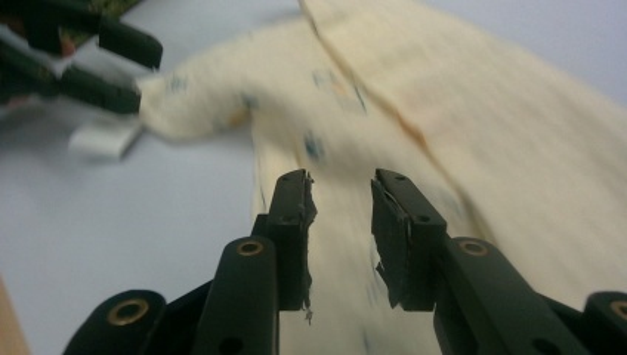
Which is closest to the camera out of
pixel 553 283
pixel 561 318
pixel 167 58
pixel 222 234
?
pixel 561 318

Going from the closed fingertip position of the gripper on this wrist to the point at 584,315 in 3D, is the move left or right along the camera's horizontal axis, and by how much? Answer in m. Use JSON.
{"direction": "right", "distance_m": 0.040}

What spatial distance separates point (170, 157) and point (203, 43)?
0.11 meters

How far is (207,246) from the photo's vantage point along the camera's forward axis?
175 millimetres

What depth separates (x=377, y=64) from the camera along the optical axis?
0.21 metres

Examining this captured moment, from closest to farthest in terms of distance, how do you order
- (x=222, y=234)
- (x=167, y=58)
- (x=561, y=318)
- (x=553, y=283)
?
1. (x=561, y=318)
2. (x=553, y=283)
3. (x=222, y=234)
4. (x=167, y=58)

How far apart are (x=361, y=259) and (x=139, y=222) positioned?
0.13 metres

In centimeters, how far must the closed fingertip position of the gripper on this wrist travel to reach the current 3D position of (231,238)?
8.5

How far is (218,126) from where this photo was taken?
214 millimetres

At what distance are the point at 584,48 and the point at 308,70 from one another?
6.40 inches

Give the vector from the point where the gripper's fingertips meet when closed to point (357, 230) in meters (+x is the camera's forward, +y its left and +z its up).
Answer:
(0.054, -0.014, -0.021)

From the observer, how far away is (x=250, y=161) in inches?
7.68

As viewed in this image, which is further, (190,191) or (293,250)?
(190,191)

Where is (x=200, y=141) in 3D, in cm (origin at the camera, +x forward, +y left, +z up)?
(21.1, 7.4, 2.4)

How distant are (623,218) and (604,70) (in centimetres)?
8.5

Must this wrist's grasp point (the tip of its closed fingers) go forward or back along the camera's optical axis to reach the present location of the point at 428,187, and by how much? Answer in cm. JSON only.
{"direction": "forward", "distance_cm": 5.7}

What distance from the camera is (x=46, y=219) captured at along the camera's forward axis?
0.21 metres

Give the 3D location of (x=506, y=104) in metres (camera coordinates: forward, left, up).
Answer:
(0.179, -0.108, 0.041)

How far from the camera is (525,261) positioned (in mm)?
132

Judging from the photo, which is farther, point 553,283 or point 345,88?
point 345,88

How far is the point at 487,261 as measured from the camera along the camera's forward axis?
66 millimetres

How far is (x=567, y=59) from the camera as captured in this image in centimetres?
18.1

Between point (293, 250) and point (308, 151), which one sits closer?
point (293, 250)

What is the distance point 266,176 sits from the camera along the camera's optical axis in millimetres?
187

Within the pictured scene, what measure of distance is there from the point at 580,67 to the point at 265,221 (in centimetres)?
19.9

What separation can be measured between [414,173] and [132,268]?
16.4 cm

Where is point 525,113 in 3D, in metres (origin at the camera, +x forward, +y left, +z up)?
(0.173, -0.116, 0.035)
